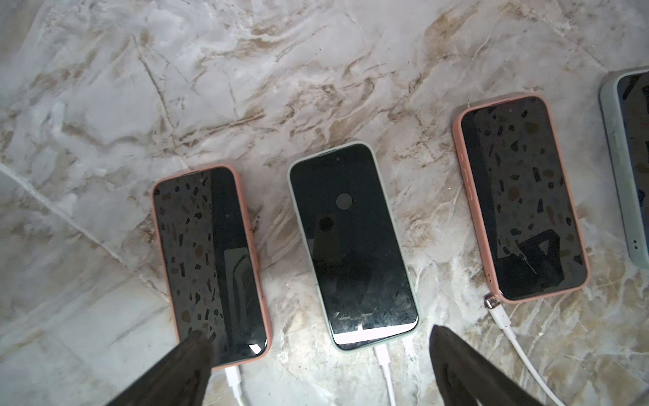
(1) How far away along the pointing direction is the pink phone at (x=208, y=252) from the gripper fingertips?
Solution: ~85 millimetres
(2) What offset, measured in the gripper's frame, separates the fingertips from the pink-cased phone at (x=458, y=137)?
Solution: 113 millimetres right, 54 millimetres up and 129 millimetres forward
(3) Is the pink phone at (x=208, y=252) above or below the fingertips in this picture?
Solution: above
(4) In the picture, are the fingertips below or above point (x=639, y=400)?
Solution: above
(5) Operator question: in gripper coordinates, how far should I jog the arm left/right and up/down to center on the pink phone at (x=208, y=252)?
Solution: 89 millimetres left and 21 millimetres down
